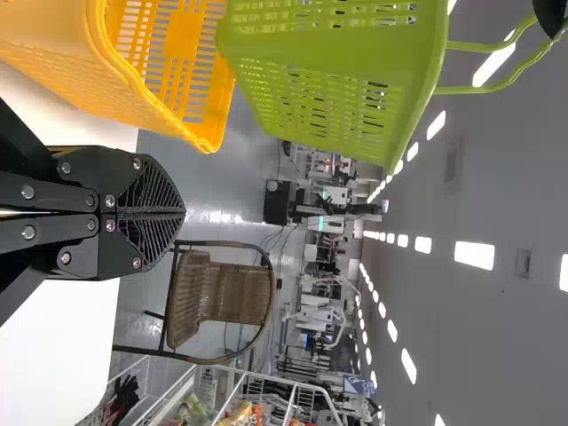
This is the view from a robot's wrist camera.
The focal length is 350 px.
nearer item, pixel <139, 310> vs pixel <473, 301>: Pixel <139, 310>
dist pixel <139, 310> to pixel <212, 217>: 1.1 m
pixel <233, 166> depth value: 3.3 m
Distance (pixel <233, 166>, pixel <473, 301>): 3.2 m
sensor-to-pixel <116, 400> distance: 1.6 m
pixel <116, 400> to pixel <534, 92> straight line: 4.1 m
